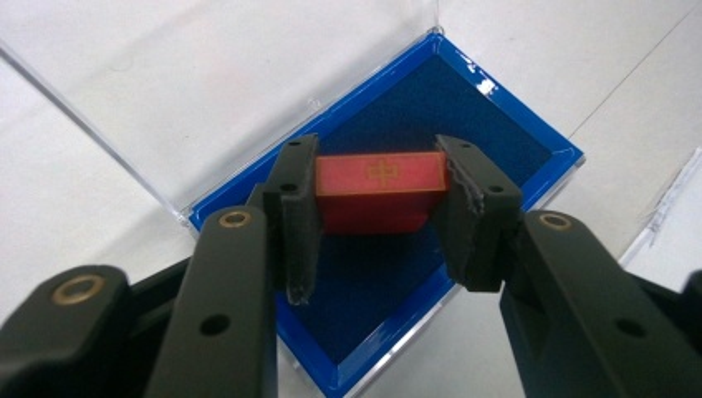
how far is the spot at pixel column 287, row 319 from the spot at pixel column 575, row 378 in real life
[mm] About 87 millimeters
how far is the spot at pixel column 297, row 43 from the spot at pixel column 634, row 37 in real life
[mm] About 175 millimeters
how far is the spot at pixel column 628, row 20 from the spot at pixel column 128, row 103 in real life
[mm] About 257 millimeters
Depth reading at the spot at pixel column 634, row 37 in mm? About 186 millimeters
